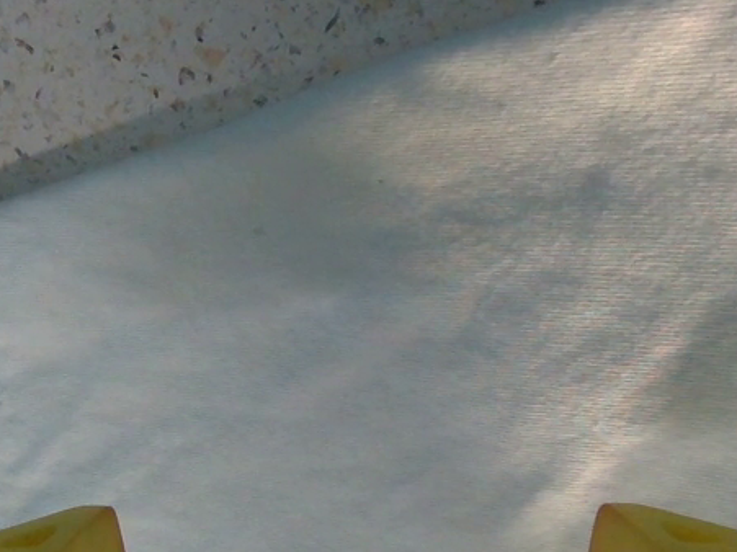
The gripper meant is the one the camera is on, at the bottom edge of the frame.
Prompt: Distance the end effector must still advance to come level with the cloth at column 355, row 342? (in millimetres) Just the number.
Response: 41

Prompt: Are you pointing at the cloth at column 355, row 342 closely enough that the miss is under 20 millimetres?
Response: yes

